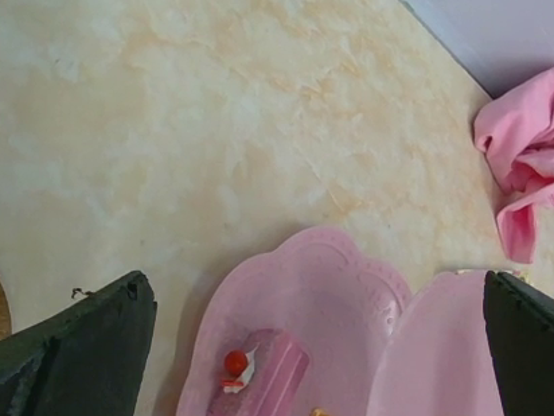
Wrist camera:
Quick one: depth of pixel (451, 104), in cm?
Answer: 63.6 cm
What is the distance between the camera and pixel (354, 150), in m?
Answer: 0.491 m
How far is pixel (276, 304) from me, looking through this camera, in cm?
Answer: 38.8 cm
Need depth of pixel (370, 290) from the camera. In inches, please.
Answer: 17.7 in
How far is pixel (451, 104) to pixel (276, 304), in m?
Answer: 0.363 m
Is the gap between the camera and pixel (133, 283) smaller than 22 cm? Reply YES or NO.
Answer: YES
